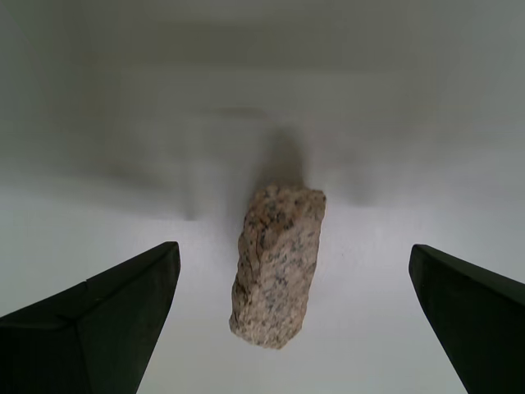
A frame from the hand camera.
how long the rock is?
I'd guess 5.4 cm.
